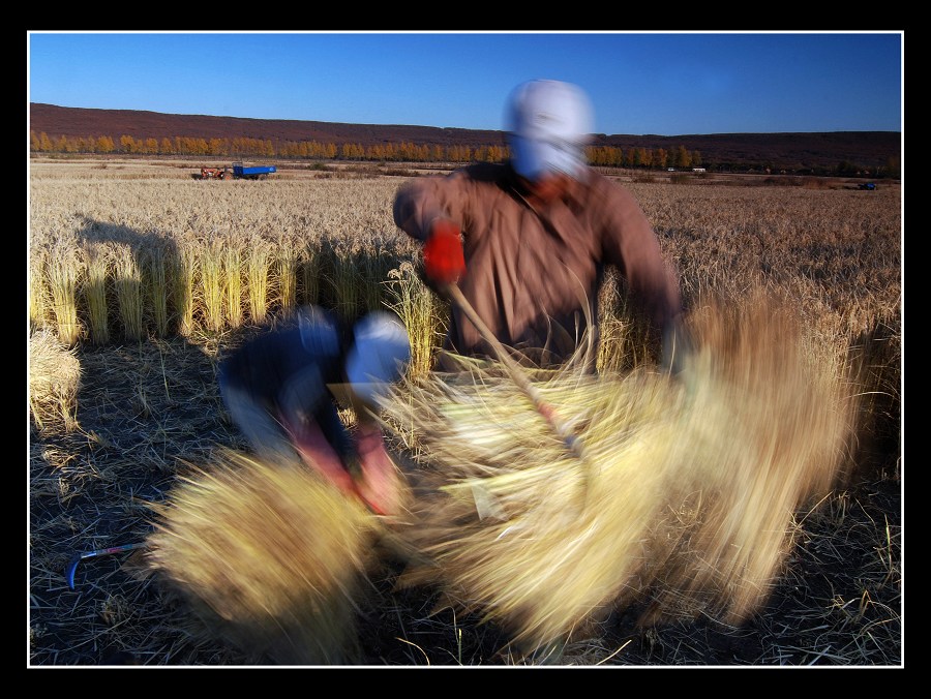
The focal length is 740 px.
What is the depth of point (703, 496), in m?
2.245
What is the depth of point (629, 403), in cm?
201.8
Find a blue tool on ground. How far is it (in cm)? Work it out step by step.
Position in the image: (91, 555)
Edge pixels: (65, 572), (142, 542)
Size in the image = sqrt((142 - 65)^2 + (572 - 542)^2) = 83 px
Physical size: about 27.5 cm
Depth = focal length * physical size / size in the image = 740 * 27.5 / 83 = 245.2 cm
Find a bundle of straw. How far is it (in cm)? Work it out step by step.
Position in the image: (631, 488)
Edge pixels: (403, 534), (846, 422)
Size in the image = sqrt((846 - 403)^2 + (534 - 422)^2) = 457 px
Physical size: about 126.2 cm
Depth = focal length * physical size / size in the image = 740 * 126.2 / 457 = 204.4 cm
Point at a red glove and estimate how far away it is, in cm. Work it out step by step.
Position in the image: (444, 254)
Edge pixels: (444, 220), (444, 284)
Size in the image = 284 - 220 = 64 px
Physical size: about 18.7 cm
Depth = focal length * physical size / size in the image = 740 * 18.7 / 64 = 216.2 cm
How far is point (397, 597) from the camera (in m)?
2.290
